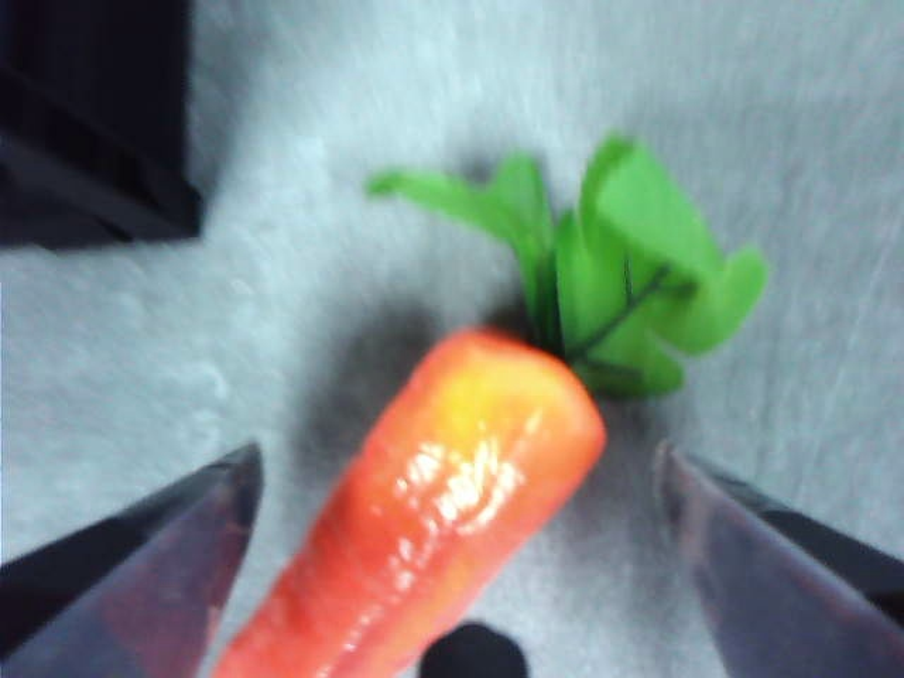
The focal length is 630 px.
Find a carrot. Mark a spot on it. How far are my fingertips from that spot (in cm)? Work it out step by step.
Where the fingertips would meet: pixel (462, 459), depth: about 13.4 cm
Carrot: pixel (425, 517), depth: about 11.6 cm
Forward = object depth - fingertip depth = 11.6 - 13.4 = -1.8 cm
Right of the fingertips: about -0.7 cm
Down from the fingertips: about 0.7 cm
Total distance = sqrt(forward^2 + right^2 + down^2) = sqrt((-1.8)^2 + (-0.7)^2 + 0.7^2) = 2.1 cm
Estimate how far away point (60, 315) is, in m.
0.177
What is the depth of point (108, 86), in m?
0.146
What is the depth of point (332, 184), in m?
0.170
